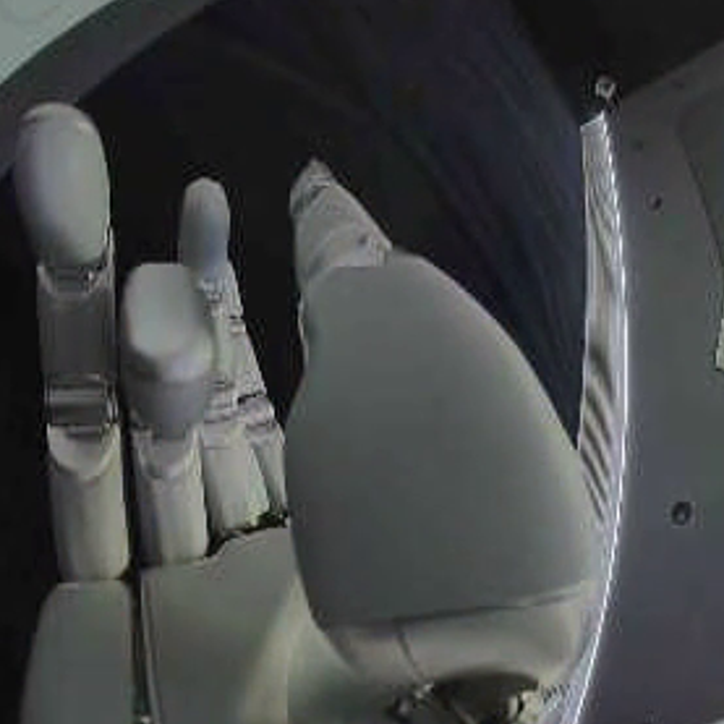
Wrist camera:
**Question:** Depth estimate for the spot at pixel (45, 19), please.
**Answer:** Relative to the camera, the spot at pixel (45, 19) sits at a depth of 0.11m.

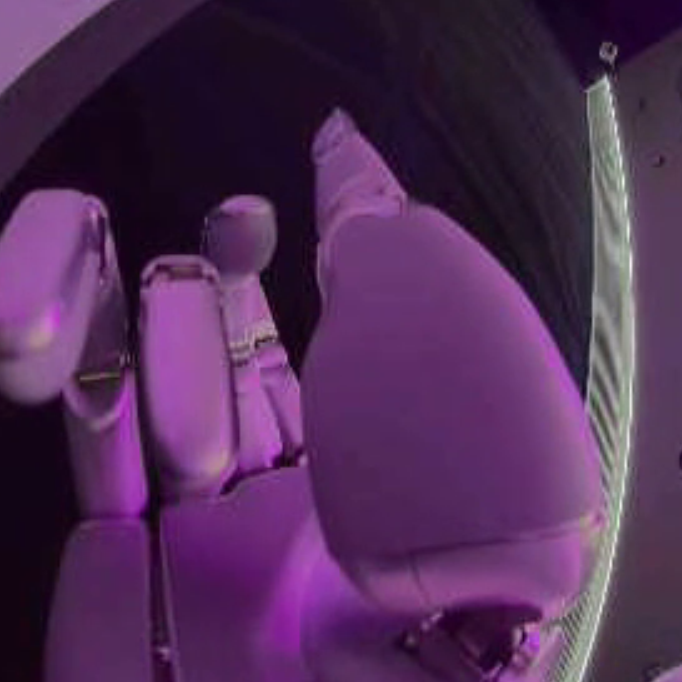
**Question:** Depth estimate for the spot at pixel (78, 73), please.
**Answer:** Relative to the camera, the spot at pixel (78, 73) sits at a depth of 0.18m.

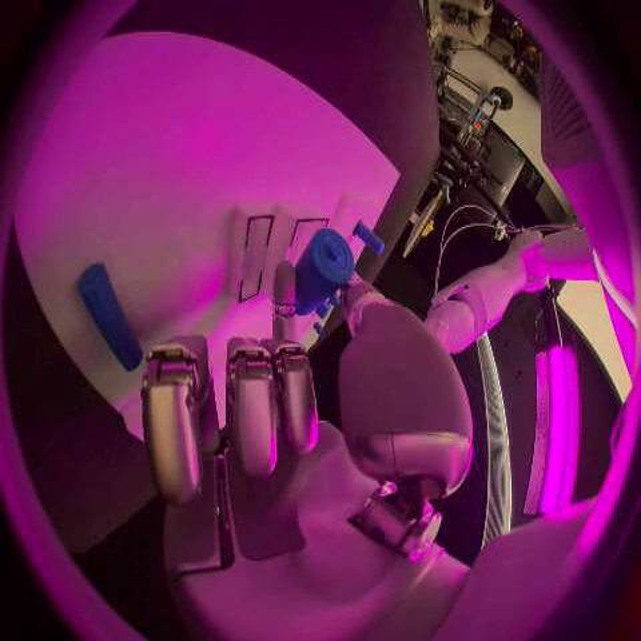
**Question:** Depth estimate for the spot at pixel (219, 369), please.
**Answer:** Relative to the camera, the spot at pixel (219, 369) sits at a depth of 0.18m.

